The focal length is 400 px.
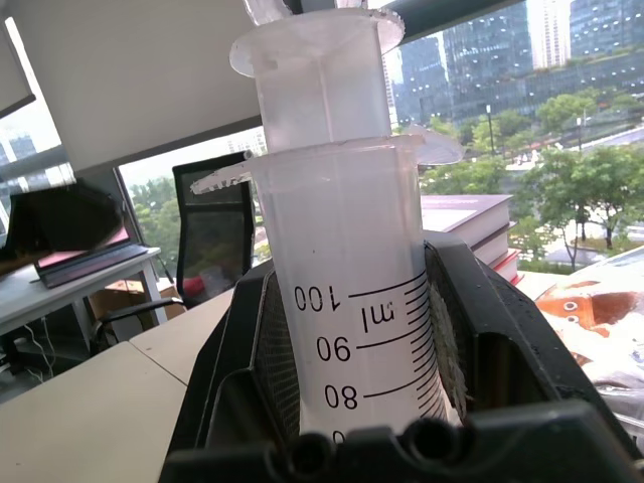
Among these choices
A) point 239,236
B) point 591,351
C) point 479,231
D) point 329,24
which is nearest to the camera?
point 329,24

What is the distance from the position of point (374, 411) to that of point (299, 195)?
0.047 m

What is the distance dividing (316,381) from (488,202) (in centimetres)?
44.1

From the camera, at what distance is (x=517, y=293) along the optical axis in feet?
0.228

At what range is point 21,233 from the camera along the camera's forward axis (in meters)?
0.156

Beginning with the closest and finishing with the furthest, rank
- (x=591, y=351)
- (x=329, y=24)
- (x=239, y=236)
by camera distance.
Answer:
(x=329, y=24) < (x=591, y=351) < (x=239, y=236)

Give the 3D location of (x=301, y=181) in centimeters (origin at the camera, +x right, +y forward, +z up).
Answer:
(-0.3, 7.4, 1.1)

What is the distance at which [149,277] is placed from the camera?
135.5 cm

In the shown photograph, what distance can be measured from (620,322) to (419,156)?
286mm

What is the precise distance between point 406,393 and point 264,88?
0.069 metres

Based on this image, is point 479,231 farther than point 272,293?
Yes

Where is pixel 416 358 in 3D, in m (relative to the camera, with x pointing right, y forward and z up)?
(0.021, 0.084, -0.025)

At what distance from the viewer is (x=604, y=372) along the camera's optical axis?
0.783 ft

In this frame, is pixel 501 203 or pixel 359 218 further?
pixel 501 203

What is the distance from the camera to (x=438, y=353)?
0.087 m

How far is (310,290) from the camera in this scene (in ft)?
0.257

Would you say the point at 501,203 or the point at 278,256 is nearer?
the point at 278,256

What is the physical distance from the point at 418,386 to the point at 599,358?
23.4 cm

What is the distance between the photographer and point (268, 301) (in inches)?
3.17

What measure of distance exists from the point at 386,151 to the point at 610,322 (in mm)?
294

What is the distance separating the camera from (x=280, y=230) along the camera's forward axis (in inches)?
3.13

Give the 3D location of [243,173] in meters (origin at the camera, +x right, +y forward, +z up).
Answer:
(-0.015, 0.080, 0.013)

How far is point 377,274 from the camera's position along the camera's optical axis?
78 mm
